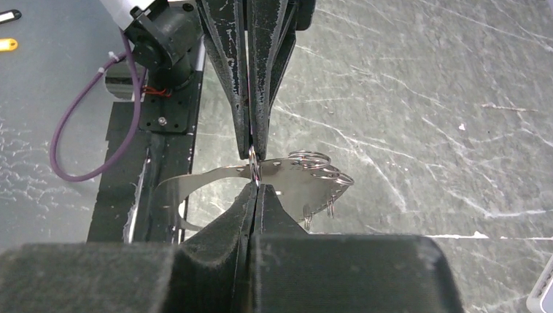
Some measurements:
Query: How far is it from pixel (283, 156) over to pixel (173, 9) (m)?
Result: 0.245 m
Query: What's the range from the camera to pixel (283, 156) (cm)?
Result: 47.5 cm
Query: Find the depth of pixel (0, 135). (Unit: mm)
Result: 439 mm
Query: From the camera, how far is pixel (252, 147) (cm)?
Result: 14.6 cm
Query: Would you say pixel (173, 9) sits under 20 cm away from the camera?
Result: No
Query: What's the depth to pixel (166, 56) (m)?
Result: 0.388 m
